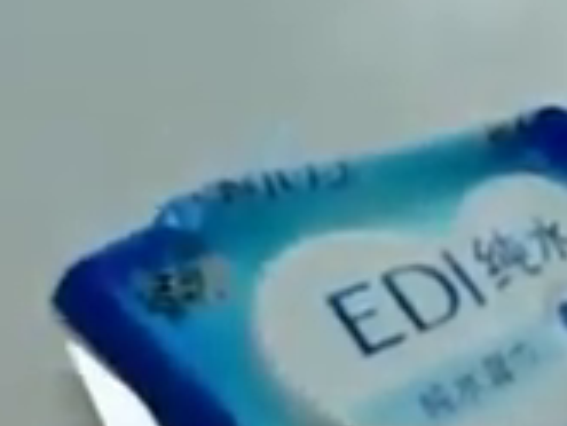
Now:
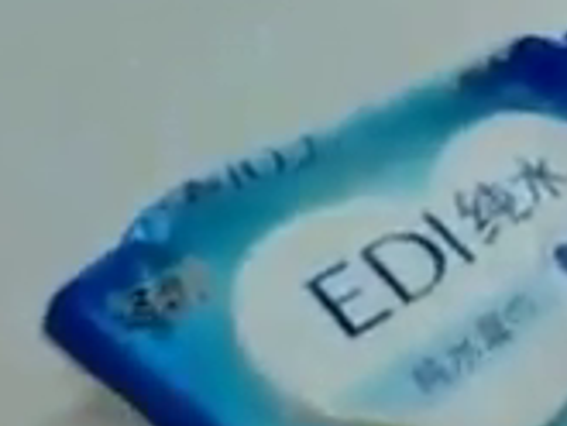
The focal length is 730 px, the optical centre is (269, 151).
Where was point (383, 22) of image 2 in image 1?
[367, 126]
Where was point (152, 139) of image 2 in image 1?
[152, 195]
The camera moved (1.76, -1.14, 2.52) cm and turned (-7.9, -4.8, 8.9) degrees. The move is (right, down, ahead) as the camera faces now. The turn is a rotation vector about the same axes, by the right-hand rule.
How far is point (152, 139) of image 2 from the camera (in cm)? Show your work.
In image 1: (152, 195)
Lens distortion: small
Corrected for the turn = (152, 195) rotated by (7.9, 4.8, -8.9) degrees = (214, 107)
Disparity in x = 214 - 152 = 62 px
Pixels from centre = 214 - 269 = -55 px
Depth = (focal length × move right - pixels from centre × move ahead) / disparity = (730 × 1.76 - (-55) × 2.52) / 62 = (1284.8 - (-138.6)) / 62 = 1423.4 / 62 = 23.0 cm
